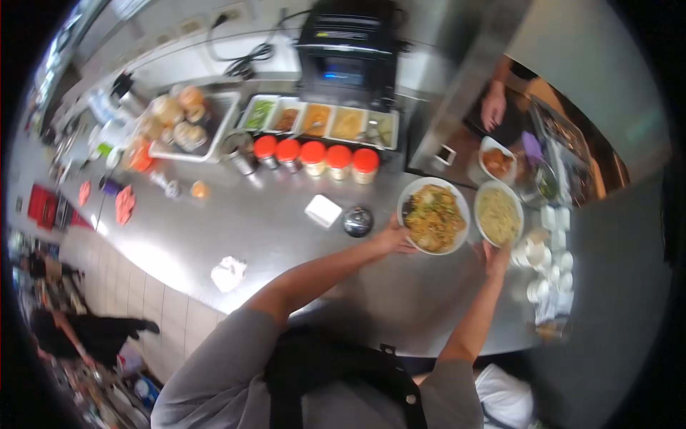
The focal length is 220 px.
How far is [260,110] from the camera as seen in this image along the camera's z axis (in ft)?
2.00

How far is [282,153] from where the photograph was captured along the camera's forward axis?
0.56m

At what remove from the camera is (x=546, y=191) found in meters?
0.56

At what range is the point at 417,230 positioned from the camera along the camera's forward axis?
1.791 feet

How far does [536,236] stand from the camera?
1.658 ft

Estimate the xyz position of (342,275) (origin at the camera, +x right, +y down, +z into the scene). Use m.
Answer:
(-0.001, 0.122, 0.406)

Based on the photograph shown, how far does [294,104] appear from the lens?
603 millimetres

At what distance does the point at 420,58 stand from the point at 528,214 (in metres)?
0.72

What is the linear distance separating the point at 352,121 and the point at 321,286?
0.45m

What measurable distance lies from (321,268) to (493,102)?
0.74m

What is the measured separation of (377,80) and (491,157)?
487 mm

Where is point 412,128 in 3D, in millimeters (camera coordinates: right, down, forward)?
(211, -252, 613)

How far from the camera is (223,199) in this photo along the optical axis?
63.2 centimetres

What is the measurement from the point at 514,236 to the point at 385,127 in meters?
0.53

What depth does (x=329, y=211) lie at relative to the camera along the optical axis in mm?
564

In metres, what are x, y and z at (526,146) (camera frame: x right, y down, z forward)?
(0.733, -0.259, 0.621)

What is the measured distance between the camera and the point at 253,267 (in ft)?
1.85

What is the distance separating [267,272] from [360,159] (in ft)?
1.26
